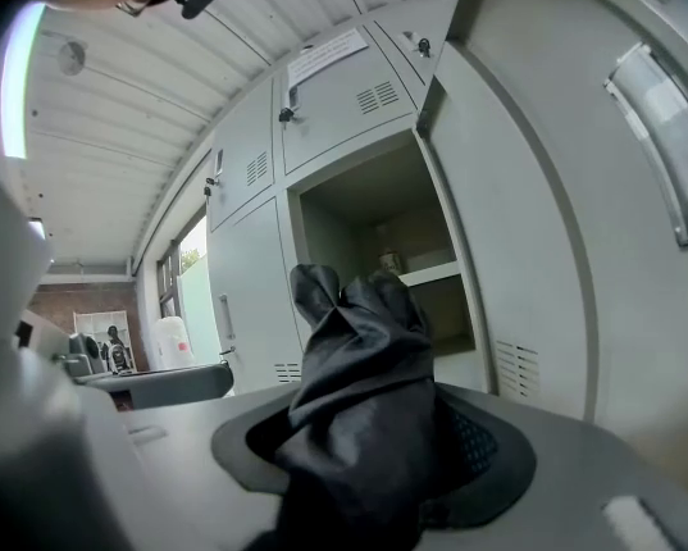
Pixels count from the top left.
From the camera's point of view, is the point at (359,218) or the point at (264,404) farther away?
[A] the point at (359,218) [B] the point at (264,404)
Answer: [A] the point at (359,218)
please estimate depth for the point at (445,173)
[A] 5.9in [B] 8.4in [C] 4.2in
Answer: [B] 8.4in
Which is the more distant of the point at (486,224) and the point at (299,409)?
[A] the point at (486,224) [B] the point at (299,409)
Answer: [A] the point at (486,224)
